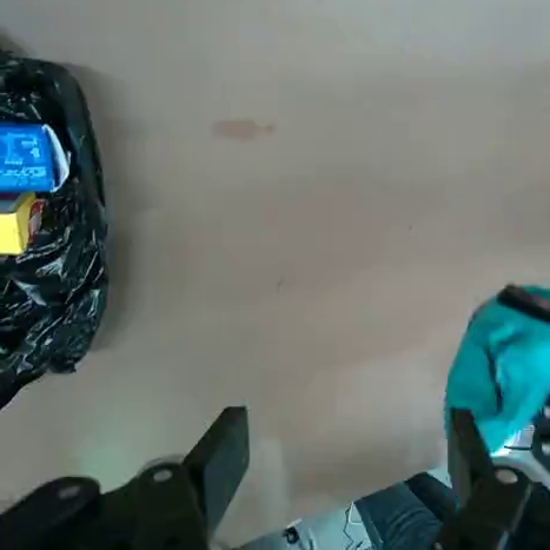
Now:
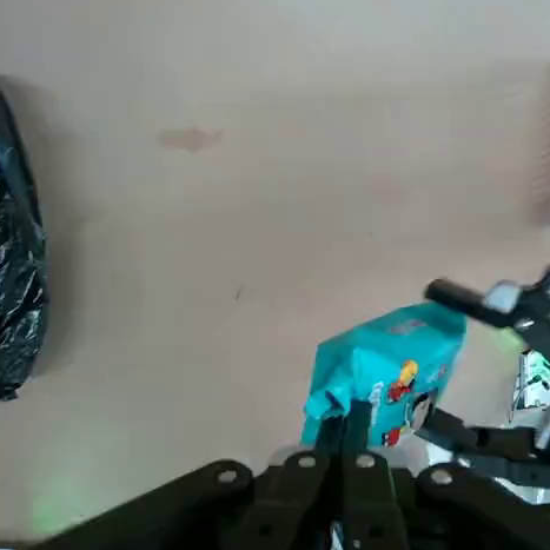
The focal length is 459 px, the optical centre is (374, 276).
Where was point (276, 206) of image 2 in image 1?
[321, 198]
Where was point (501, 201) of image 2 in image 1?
[539, 201]
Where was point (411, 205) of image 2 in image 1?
[451, 201]
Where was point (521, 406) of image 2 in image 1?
hidden
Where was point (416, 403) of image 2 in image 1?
moved
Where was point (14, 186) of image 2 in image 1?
[85, 171]
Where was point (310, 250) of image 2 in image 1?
[351, 242]
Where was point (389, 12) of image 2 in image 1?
[441, 9]
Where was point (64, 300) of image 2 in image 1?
[119, 281]
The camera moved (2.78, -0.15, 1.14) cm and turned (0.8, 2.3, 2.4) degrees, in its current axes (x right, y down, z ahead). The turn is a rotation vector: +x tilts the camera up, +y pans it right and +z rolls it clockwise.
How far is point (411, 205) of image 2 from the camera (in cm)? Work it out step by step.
Same point in image 1: (451, 201)
Lens distortion: small
Without the rotation = (451, 201) rotated by (-0.8, -2.3, -2.4) degrees = (429, 205)
Shift in x = 429 − 411 = 18 px
Pixels from centre = 429 − 374 = 55 px
Depth = (focal length × move right − pixels from centre × move ahead) ÷ shift = (459 × 2.78 − 55 × 1.14) ÷ 18 = (1276.02 − 62.7) ÷ 18 = 1213.32 ÷ 18 = 67.4 cm
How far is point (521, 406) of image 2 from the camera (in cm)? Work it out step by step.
Same point in image 1: hidden, so can't triangulate
Depth by eye ≈ 105.0 cm
